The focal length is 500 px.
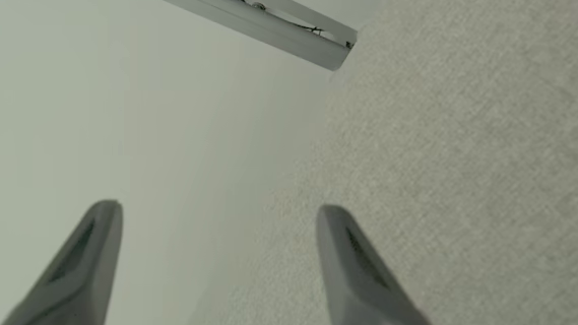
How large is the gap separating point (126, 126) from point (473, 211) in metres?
0.61

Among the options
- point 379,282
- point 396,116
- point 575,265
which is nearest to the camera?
point 379,282

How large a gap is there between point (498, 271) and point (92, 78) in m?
0.62

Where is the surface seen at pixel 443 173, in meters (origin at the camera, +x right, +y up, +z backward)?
(0.068, -0.005, -0.231)

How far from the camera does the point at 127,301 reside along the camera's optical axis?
36.24 inches

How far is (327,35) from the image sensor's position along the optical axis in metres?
0.69

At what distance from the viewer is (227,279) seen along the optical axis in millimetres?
448

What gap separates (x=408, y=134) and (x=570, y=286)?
11.9cm

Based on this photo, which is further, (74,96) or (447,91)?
(74,96)

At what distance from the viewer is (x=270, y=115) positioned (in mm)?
741

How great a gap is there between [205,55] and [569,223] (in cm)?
57.6

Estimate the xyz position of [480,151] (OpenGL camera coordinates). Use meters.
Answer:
(0.078, 0.004, -0.215)

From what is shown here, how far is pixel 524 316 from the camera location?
17.1 cm

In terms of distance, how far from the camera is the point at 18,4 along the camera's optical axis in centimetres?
61.4

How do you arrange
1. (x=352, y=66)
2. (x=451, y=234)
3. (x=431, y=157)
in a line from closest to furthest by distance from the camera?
(x=451, y=234)
(x=431, y=157)
(x=352, y=66)

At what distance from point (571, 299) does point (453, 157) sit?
3.25 inches

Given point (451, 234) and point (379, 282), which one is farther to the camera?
point (451, 234)

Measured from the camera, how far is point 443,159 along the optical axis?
234 mm

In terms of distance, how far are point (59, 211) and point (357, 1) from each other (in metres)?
0.57

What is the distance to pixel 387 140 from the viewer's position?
0.28 m

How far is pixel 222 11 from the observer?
2.142 ft

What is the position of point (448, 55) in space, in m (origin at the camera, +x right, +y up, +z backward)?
(0.078, 0.053, -0.262)

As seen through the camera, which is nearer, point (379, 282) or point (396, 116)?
point (379, 282)
